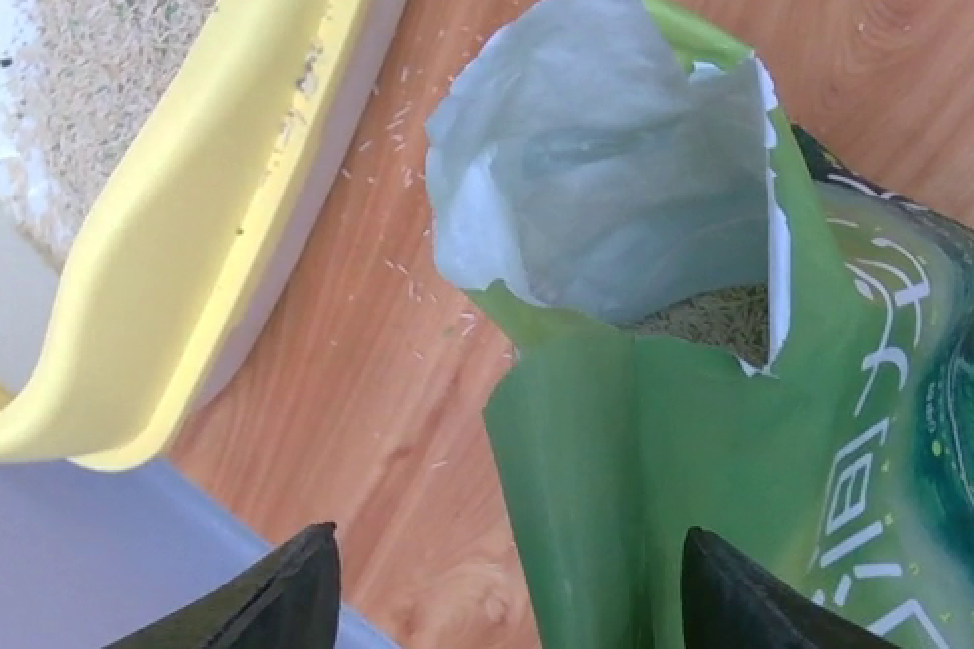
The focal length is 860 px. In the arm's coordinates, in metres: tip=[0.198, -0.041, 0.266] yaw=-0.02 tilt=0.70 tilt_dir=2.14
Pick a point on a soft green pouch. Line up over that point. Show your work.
Soft green pouch: at (604, 74)
Going straight down, the gripper lands at: (764, 311)
Offset right in the image: about -0.006 m
Offset up in the image: about 0.080 m
Image right, in the arm's axes = (cos(yaw), sin(yaw)) = (cos(-0.02), sin(-0.02)) = (1.000, -0.020)
Image up, in the arm's axes = (-sin(yaw), cos(yaw)) = (0.020, 1.000)
Move = offset right * image right + offset up * image up = -0.006 * (1.000, -0.020) + 0.080 * (0.020, 1.000) = (-0.004, 0.080) m
Goal = tip + move = (0.198, -0.041) + (-0.004, 0.080) = (0.194, 0.039) m
Distance to move = sqrt((-0.004)^2 + 0.080^2) = 0.080 m
Lined up before the move (within 0.02 m)? 0.080 >= 0.02, so no
